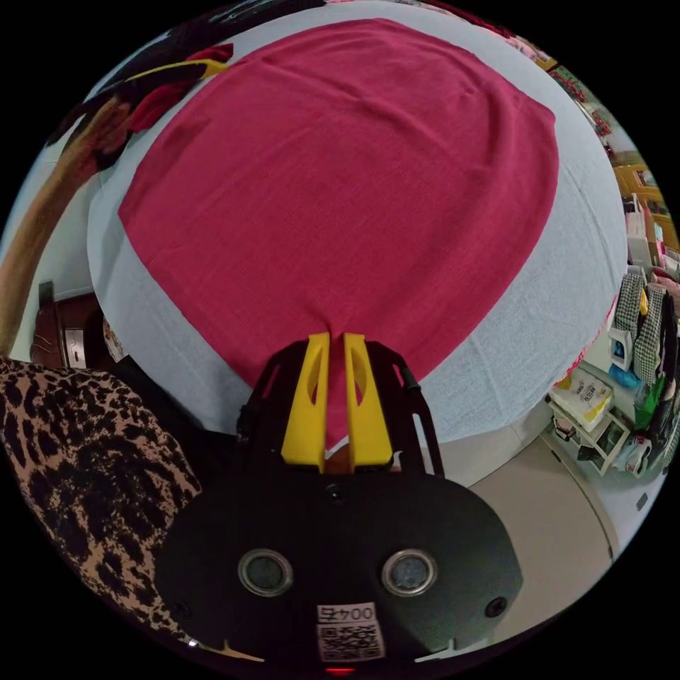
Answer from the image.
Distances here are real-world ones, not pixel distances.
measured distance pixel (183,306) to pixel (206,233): 11.1 cm
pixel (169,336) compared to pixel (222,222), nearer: pixel (222,222)
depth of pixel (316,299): 21.1 cm
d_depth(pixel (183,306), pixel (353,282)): 3.4 cm
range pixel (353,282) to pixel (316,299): 4.3 cm
